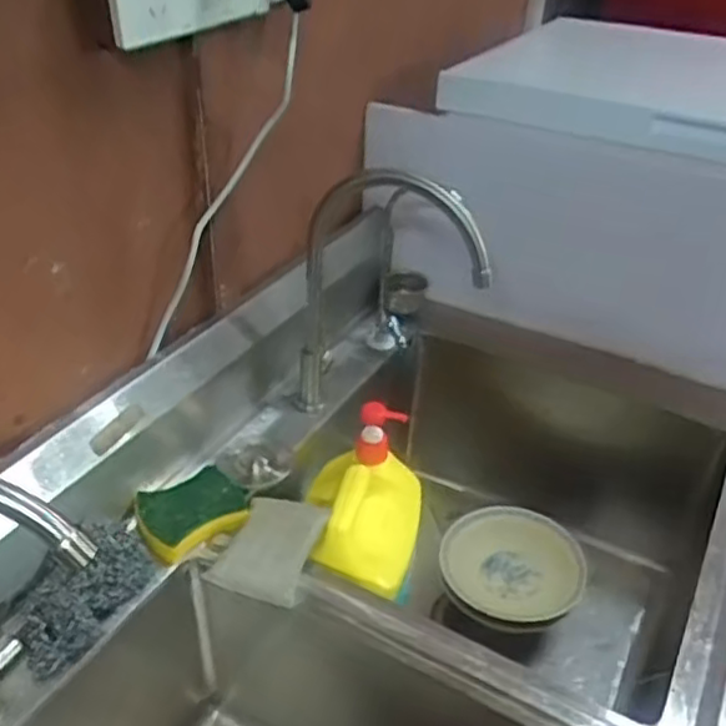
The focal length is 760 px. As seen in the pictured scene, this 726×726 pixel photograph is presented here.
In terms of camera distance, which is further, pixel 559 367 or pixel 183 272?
pixel 559 367

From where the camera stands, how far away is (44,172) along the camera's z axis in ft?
2.171

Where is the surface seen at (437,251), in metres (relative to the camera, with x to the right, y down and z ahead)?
(0.112, -0.169, 1.145)

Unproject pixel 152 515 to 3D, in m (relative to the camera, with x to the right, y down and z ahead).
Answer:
(-0.212, 0.154, 0.764)

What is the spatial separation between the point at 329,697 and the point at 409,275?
2.059 ft

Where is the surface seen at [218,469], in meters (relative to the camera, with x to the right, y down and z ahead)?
(-0.158, 0.117, 0.830)

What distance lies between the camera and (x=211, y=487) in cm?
80.9

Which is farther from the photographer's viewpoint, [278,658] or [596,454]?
[596,454]

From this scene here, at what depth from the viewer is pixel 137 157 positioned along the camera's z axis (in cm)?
72.8

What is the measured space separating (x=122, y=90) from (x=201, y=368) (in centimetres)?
29.1

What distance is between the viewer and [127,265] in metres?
0.761

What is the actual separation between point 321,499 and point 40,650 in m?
0.330

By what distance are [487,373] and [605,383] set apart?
6.54 inches

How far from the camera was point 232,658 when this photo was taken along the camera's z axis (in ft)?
2.658

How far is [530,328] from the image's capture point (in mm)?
1104

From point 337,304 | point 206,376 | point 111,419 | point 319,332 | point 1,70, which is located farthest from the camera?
point 337,304

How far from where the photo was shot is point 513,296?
1.504m

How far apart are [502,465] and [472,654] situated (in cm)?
52.2

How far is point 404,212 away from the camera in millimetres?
1105

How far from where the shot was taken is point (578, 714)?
624mm

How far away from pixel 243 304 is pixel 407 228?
337mm

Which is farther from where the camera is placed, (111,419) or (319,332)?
(319,332)

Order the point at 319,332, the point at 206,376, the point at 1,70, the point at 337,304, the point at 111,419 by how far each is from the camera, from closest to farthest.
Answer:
the point at 1,70, the point at 111,419, the point at 206,376, the point at 319,332, the point at 337,304
